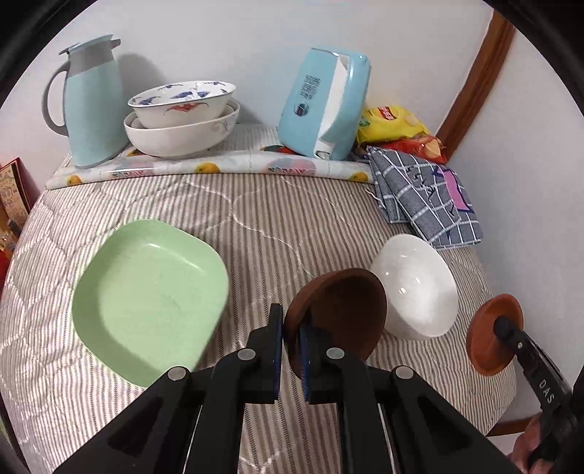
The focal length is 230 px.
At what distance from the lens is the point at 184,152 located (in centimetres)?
27.2

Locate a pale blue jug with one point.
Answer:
(91,102)

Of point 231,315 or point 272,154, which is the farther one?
point 272,154

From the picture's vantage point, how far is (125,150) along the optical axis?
30.1 centimetres

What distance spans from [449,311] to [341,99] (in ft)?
1.024

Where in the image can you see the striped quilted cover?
(277, 218)

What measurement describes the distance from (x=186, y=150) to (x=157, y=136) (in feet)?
0.166

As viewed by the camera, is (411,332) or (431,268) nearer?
(411,332)

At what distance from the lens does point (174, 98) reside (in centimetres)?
30.7

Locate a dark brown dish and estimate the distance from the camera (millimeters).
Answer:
(339, 313), 132 millimeters

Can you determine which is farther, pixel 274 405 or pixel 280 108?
pixel 280 108

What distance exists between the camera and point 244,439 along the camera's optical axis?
142mm

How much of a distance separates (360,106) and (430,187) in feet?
0.693

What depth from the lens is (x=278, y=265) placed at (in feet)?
0.808

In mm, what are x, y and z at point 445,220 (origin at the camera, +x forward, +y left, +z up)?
(336, -289, 60)

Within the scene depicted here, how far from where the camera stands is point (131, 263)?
0.189 m

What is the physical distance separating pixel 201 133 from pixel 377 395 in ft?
1.052

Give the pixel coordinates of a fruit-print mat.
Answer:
(233, 168)

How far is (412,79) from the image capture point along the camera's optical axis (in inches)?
14.08

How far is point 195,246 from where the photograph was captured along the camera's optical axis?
0.194m

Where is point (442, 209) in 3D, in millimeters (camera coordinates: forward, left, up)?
(346, -292, 84)
